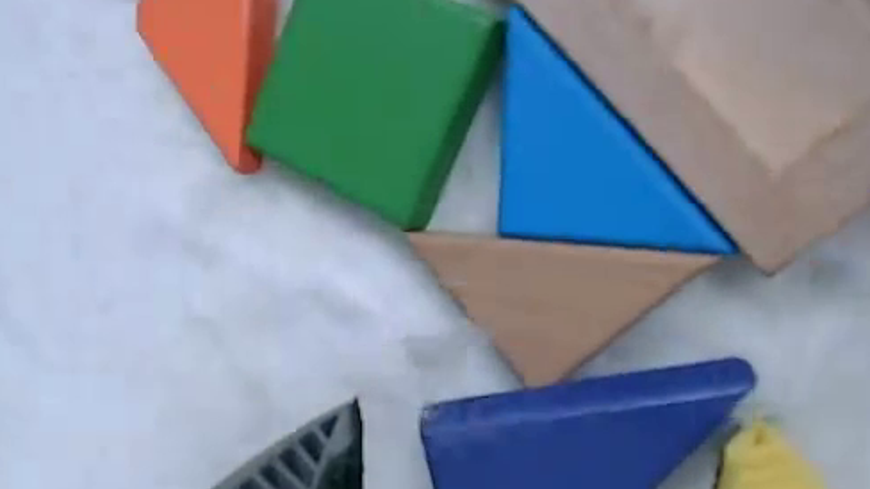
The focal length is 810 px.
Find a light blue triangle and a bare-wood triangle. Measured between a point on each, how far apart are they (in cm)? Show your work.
Light blue triangle: at (589, 156), depth ≈ 11.5 cm
Bare-wood triangle: at (553, 298), depth ≈ 11.9 cm
Gap across the image ≈ 2.1 cm
Depth gap = 11.9 - 11.5 = 0.4 cm
Total distance = √(gap across the image² + depth gap²) = √(2.1² + 0.4²) = 2.1 cm
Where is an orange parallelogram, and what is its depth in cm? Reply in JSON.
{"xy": [205, 6], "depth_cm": 13.7}
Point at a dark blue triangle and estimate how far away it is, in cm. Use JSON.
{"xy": [553, 486], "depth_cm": 11.6}
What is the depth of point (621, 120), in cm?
11.4
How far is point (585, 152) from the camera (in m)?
0.115
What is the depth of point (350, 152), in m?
0.127
